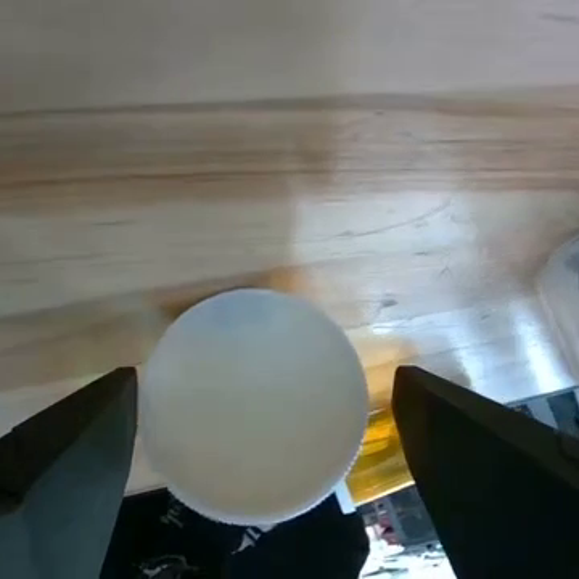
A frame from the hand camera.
How long is a straight line from the fingertips to the white cap @ (251, 401)? No need to be exact. -> 8 mm
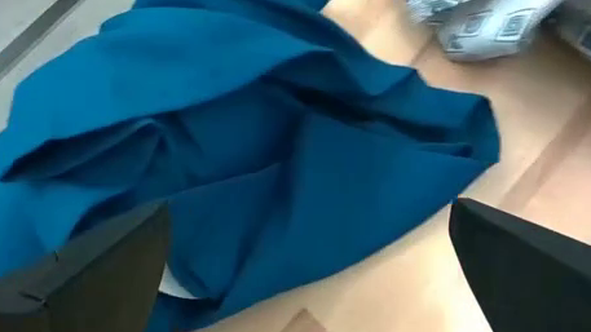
How long is a straight line from the fingertips to the blue cloth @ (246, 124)? No need to be exact. -> 126 mm
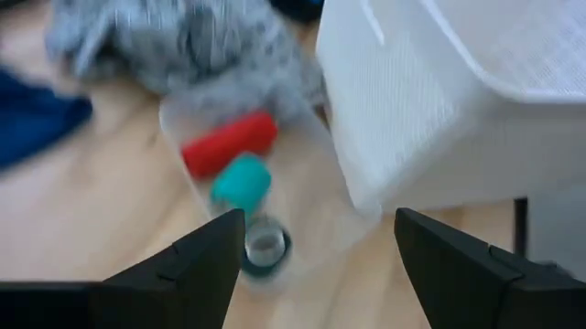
How long is a straight line from the fingertips to the red cylinder @ (229, 144)? No need to be exact. -> 229 mm
